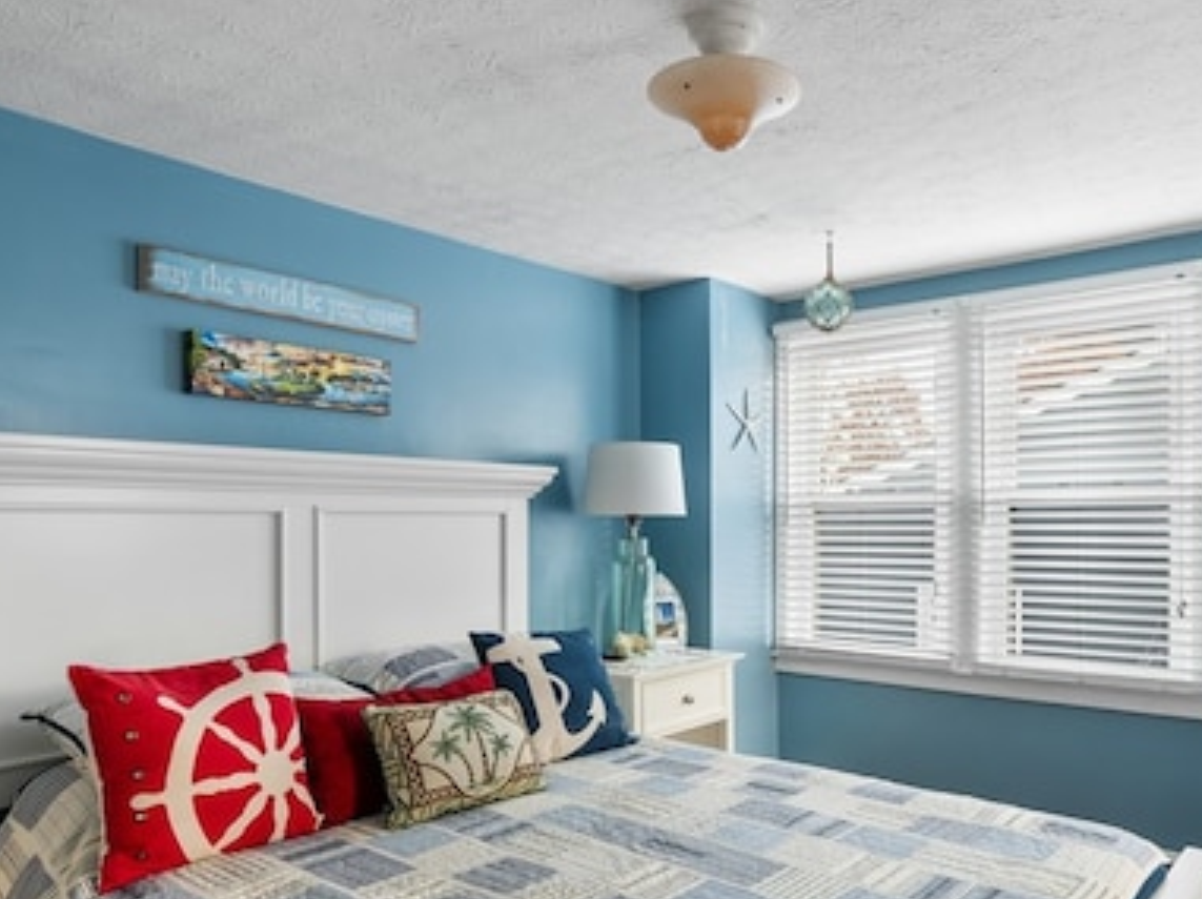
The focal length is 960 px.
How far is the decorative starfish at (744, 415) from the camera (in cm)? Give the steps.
Opposite edges: (747, 387), (753, 450)
Physical span ≈ 26.9 cm
Apparent span = √((753 - 747)² + (450 - 387)²) = 63 px
Depth = focal length × physical span / apparent span = 960 × 26.9 / 63 = 409.9 cm
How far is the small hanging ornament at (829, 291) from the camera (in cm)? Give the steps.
Opposite edges: (834, 235), (807, 321)
Physical span ≈ 27.3 cm
Apparent span = √((834 - 807)² + (321 - 235)²) = 90 px
Depth = focal length × physical span / apparent span = 960 × 27.3 / 90 = 291.2 cm
